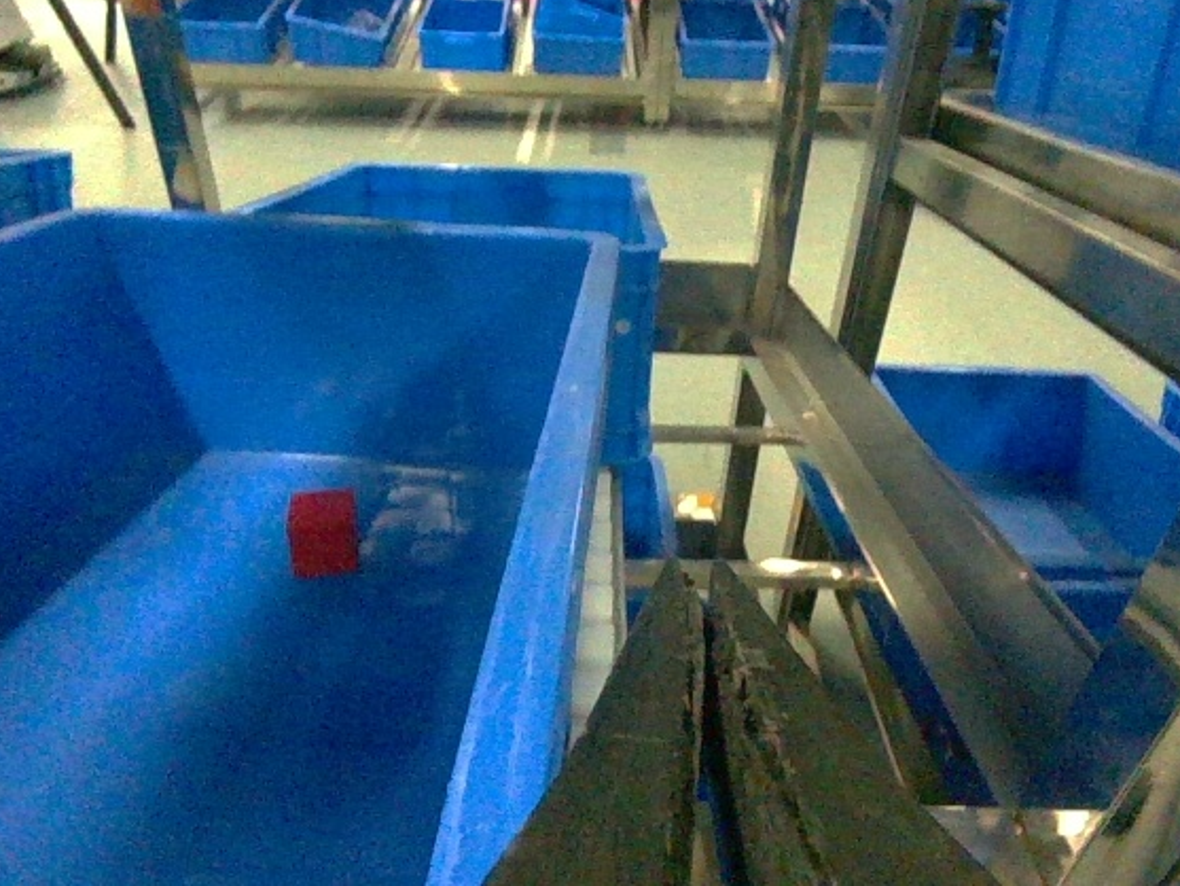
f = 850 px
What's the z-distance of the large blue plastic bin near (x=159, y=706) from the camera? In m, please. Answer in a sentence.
In camera coordinates, the large blue plastic bin near (x=159, y=706) has a depth of 0.391 meters.
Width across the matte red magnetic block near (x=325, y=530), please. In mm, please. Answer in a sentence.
The matte red magnetic block near (x=325, y=530) measures 36 millimeters across.
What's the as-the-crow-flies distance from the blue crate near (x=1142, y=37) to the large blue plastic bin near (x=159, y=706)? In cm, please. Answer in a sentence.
The vector from the blue crate near (x=1142, y=37) to the large blue plastic bin near (x=159, y=706) has a length of 85.5 centimeters.
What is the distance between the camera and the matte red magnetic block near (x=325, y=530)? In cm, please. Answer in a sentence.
The range from the camera to the matte red magnetic block near (x=325, y=530) is 46.8 centimeters.
